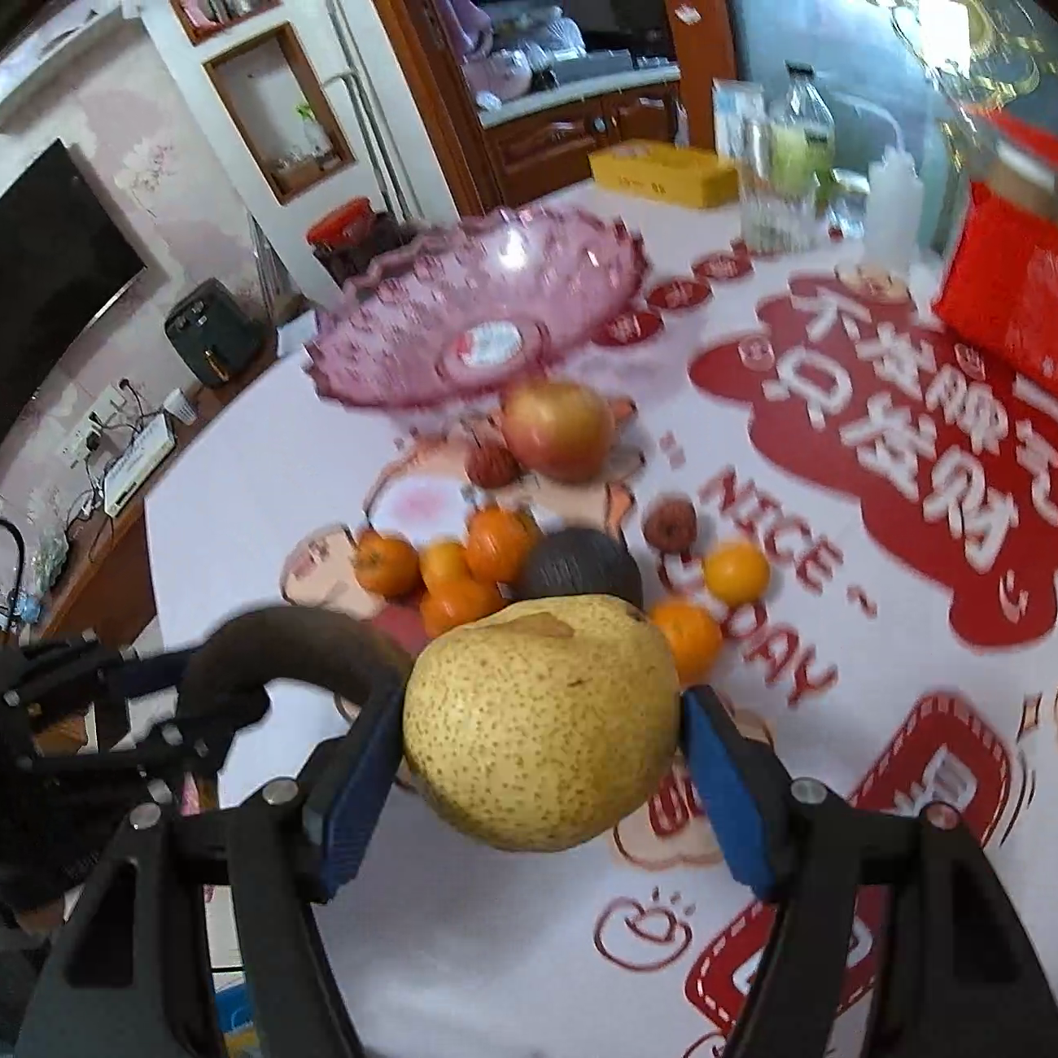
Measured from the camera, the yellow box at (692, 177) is 41.8 centimeters away.
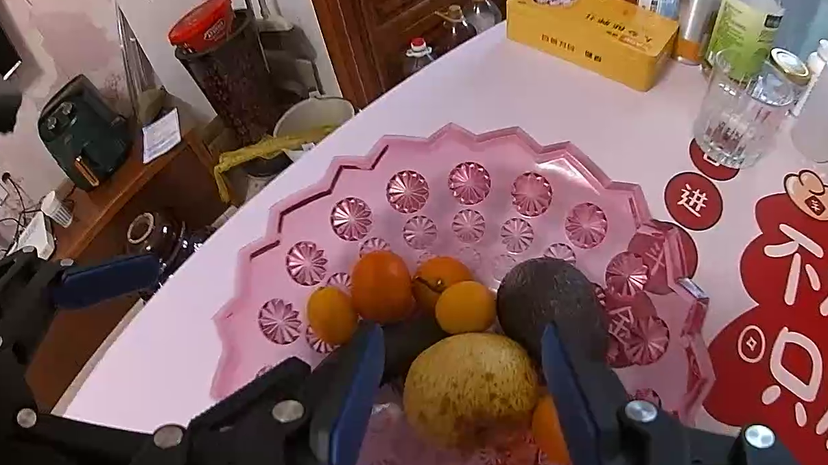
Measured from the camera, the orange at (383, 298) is 24.2 centimeters away.
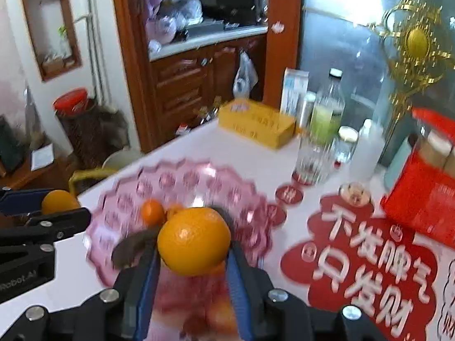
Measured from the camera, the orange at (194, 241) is 10.5 centimeters away.
